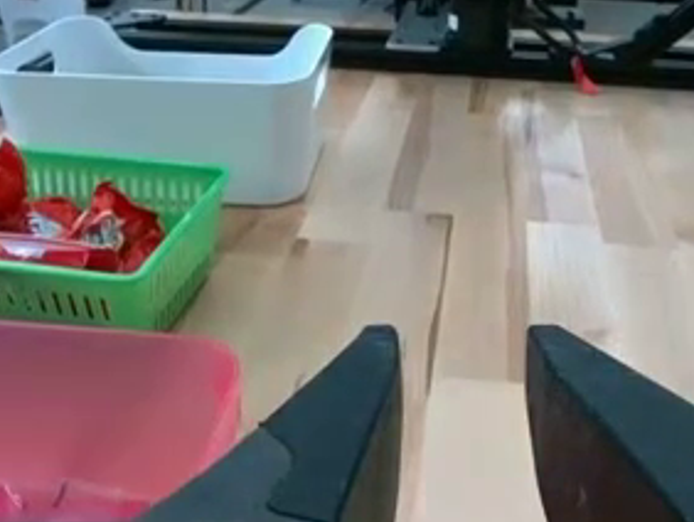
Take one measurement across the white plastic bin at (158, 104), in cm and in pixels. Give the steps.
True span ≈ 18.4 cm
Opposite edges: (2, 105), (319, 115)
Apparent span = sqrt((319 - 2)^2 + (115 - 105)^2) = 317 px
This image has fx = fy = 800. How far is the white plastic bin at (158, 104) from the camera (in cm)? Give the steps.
Depth = focal length * true span / apparent span = 800 * 18.4 / 317 = 46.4 cm
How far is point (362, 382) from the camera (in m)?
0.085
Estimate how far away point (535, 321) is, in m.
0.388
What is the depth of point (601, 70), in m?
0.722
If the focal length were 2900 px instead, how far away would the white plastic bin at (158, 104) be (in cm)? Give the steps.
Depth = focal length * true span / apparent span = 2900 * 18.4 / 317 = 168.3 cm
